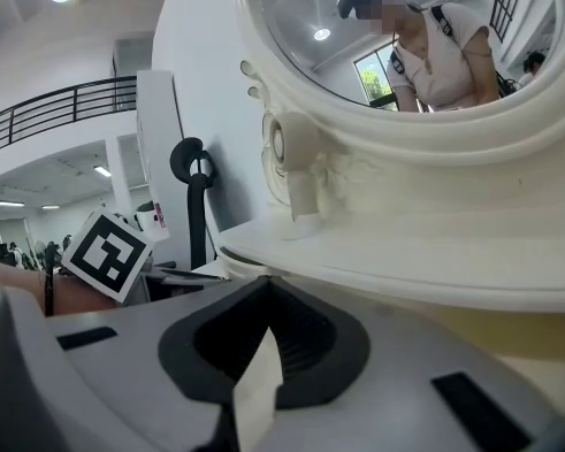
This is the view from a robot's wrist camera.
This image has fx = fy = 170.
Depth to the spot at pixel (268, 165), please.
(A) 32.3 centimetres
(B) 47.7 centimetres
A
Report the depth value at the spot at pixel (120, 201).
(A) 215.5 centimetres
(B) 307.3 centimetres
A
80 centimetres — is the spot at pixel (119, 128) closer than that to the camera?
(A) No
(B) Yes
A
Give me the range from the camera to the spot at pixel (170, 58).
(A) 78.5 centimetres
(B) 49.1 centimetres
A
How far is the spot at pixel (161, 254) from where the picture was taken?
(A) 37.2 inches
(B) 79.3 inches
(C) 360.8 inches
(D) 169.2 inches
A
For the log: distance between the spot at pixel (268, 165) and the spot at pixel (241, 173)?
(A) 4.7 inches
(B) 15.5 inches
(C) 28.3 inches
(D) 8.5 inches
D
